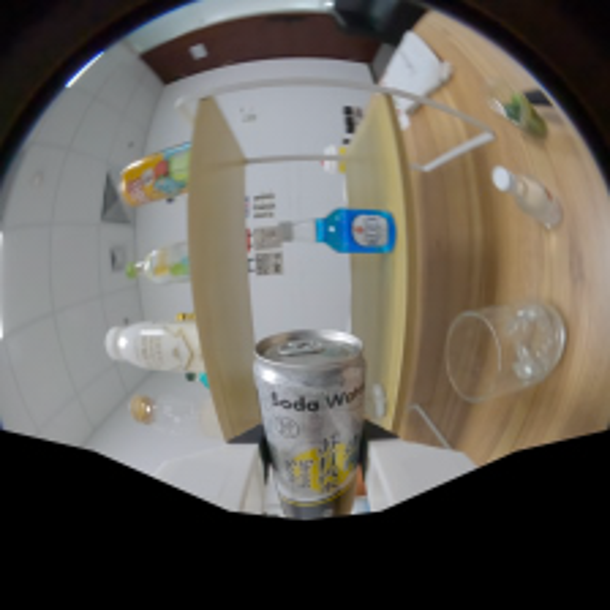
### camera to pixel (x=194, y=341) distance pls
199 mm

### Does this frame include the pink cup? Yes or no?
no

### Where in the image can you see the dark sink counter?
no dark sink counter visible

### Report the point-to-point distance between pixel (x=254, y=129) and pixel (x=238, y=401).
2307 mm

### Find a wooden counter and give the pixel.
(x=450, y=232)

